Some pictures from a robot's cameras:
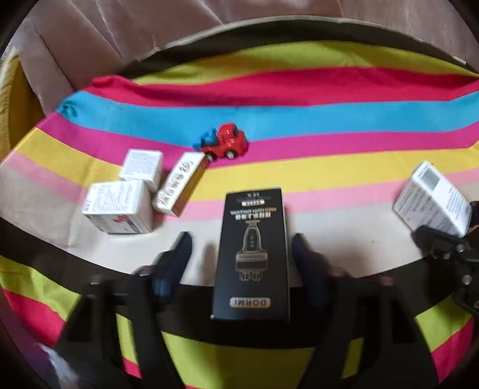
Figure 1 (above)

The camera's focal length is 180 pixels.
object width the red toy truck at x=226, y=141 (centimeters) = 5
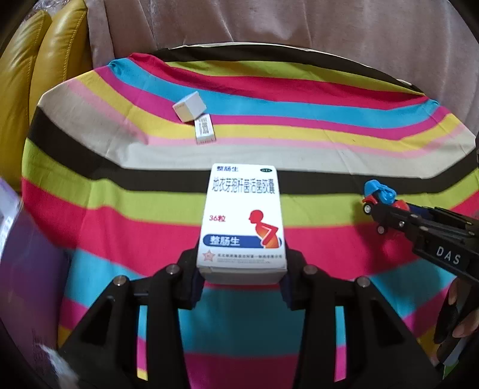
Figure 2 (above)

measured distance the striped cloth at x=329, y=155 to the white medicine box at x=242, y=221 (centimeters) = 23
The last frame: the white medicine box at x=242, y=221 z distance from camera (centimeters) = 10
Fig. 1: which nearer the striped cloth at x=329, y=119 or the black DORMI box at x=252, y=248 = black DORMI box
